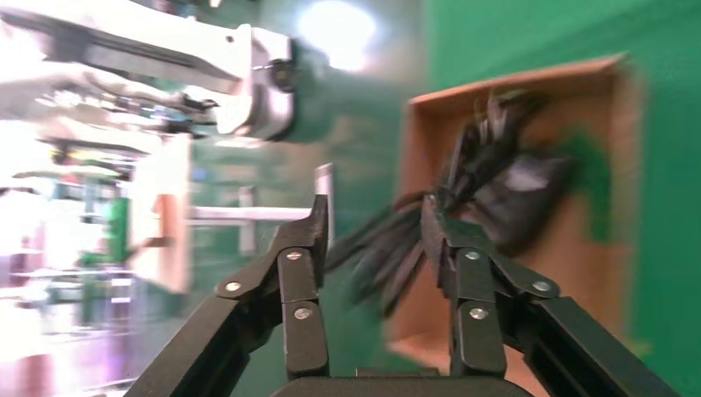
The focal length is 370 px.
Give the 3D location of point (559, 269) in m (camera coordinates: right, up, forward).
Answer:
(0.173, -0.059, 0.301)

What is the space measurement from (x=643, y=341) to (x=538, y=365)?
8.72 inches

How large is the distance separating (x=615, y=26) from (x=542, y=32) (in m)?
0.056

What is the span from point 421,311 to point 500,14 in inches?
11.99

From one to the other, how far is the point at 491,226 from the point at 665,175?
0.435 feet

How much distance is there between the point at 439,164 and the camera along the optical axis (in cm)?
41.7

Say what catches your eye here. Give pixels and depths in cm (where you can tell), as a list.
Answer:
- mouse [522,192]: 32.2 cm
- power cord [391,251]

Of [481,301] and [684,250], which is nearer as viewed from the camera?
[481,301]

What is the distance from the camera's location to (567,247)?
298mm

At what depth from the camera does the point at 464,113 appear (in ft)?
1.261

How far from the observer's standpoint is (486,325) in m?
0.087

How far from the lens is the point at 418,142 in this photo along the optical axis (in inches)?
15.82

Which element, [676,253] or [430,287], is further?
[430,287]

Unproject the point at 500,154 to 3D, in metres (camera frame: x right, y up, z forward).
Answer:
(0.137, 0.040, 0.336)

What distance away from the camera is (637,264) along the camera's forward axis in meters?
0.257

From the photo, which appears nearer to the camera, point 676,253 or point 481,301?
point 481,301

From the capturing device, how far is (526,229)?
0.319 m

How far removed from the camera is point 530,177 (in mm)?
317
